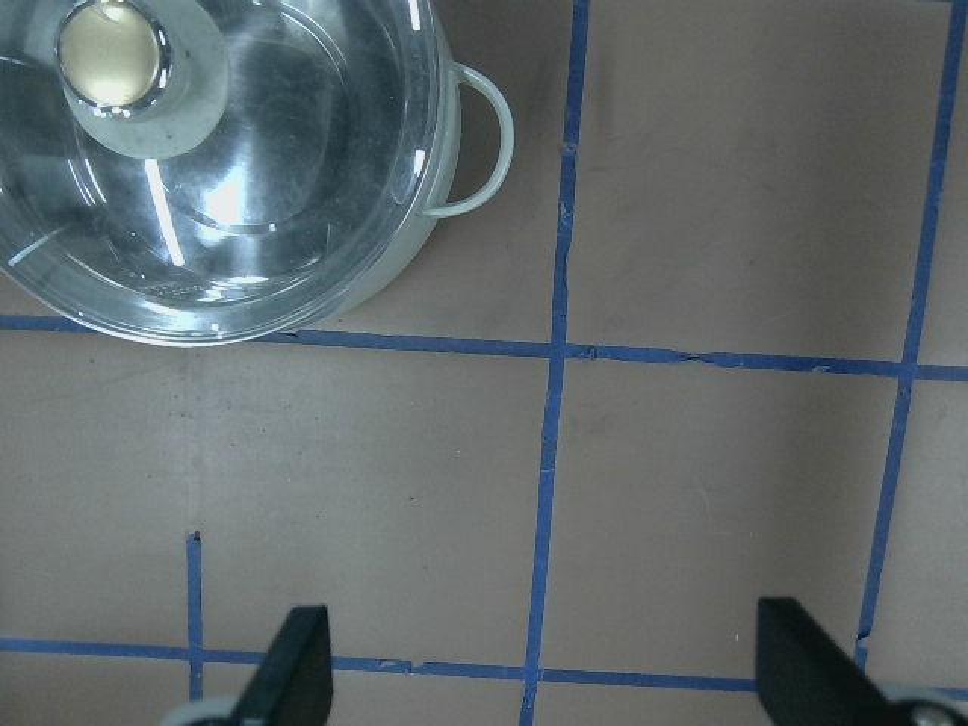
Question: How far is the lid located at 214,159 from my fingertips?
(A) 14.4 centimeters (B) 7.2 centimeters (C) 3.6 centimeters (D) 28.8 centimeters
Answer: (D) 28.8 centimeters

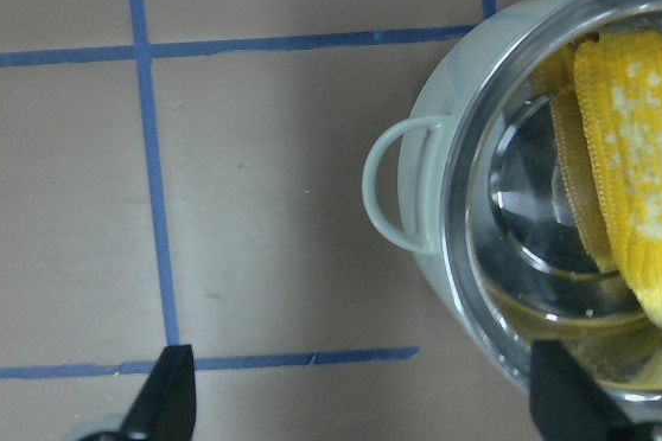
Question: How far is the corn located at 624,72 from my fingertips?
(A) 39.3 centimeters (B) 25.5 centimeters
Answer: (B) 25.5 centimeters

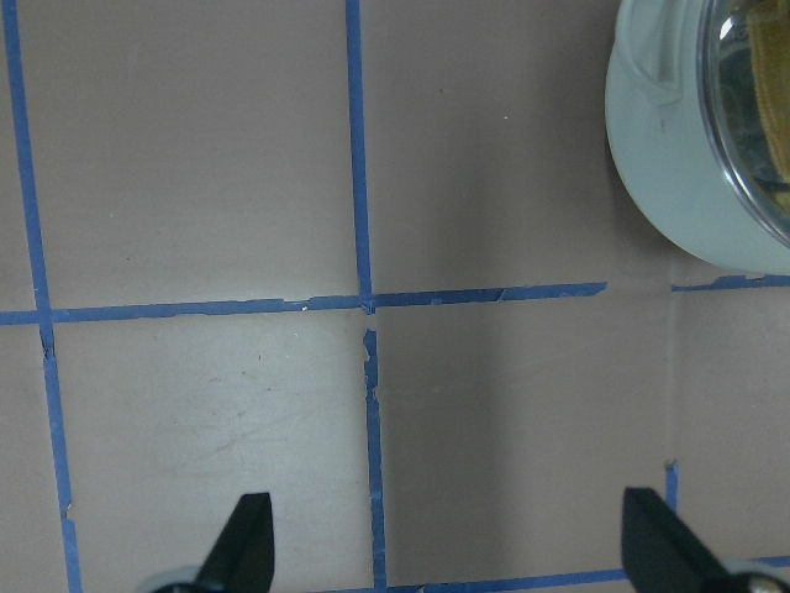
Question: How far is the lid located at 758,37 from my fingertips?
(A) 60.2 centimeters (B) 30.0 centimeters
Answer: (B) 30.0 centimeters

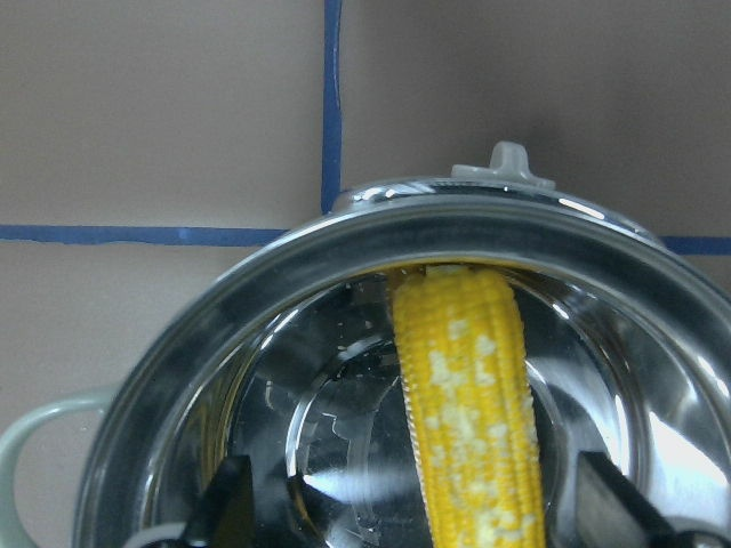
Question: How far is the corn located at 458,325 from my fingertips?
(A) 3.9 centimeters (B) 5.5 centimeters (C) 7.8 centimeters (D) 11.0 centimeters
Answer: (B) 5.5 centimeters

